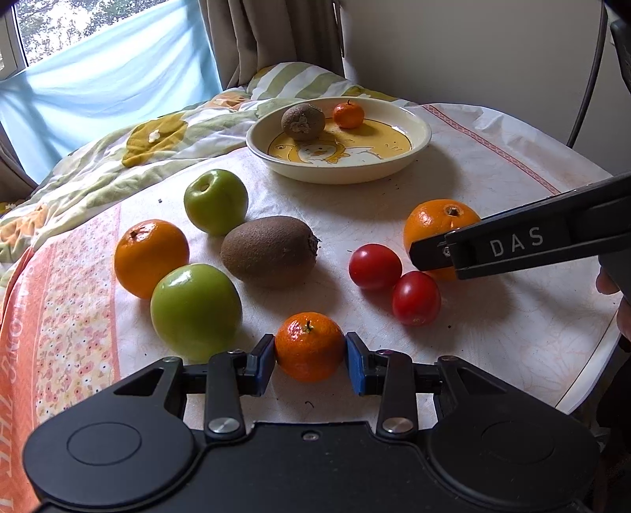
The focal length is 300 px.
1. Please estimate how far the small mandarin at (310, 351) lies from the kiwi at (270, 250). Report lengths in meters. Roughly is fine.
0.08
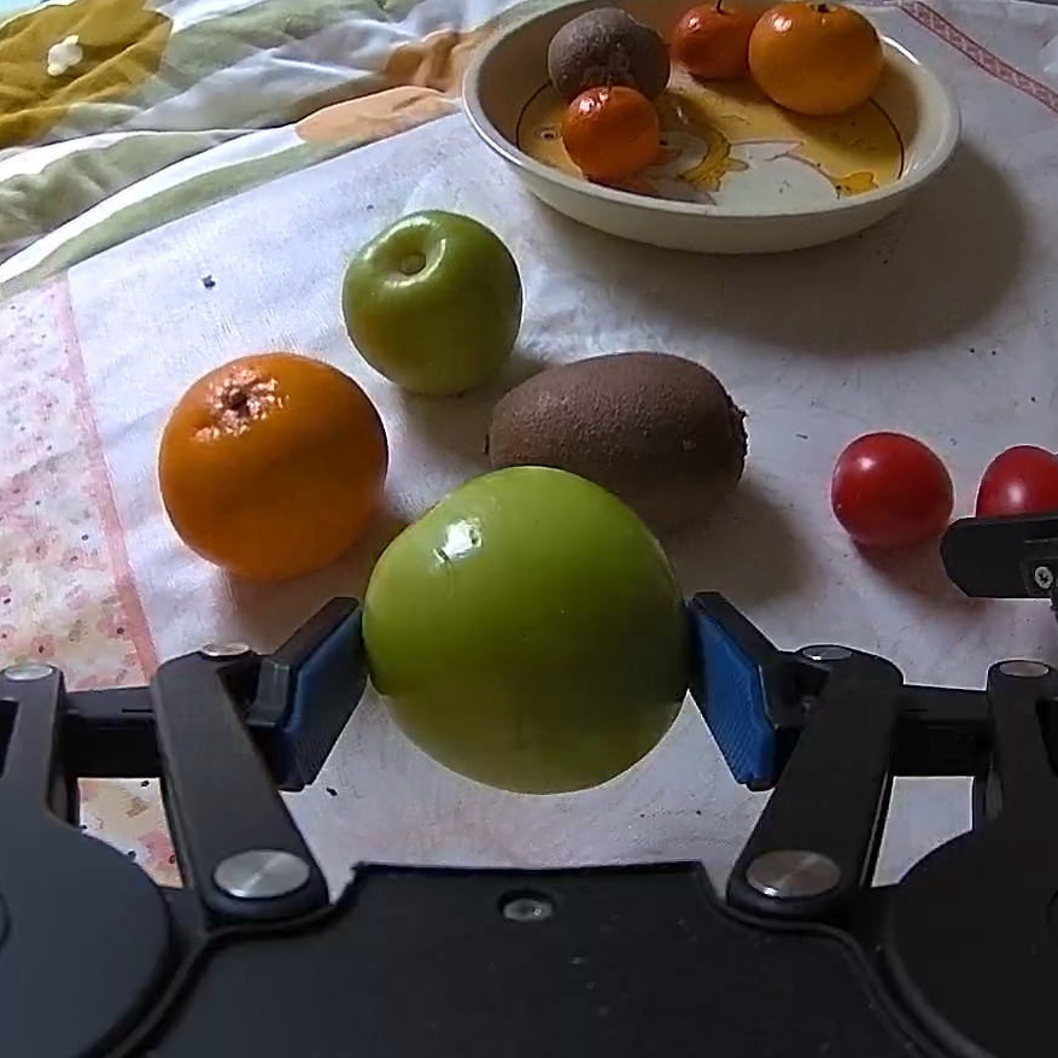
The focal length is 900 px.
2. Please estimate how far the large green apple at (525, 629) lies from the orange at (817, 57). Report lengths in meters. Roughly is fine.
0.30
